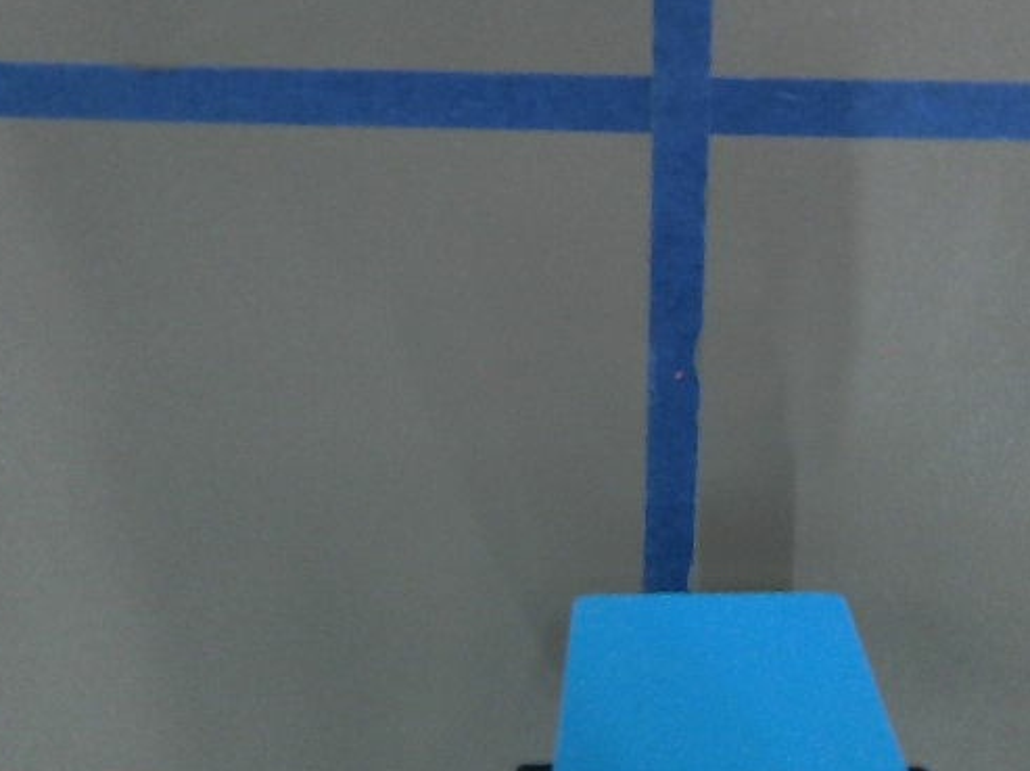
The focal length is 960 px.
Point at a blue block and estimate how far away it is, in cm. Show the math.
Position in the image: (694, 694)
Edges: (565, 693), (878, 693)
Span in the image = 878 − 565 = 313 px
Actual span ≈ 4.6 cm
Distance from the camera = focal length × actual span / span in the image = 960 × 4.6 / 313 = 14.1 cm
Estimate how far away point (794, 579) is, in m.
0.193
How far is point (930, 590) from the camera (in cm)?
19.1
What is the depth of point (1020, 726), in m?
0.198
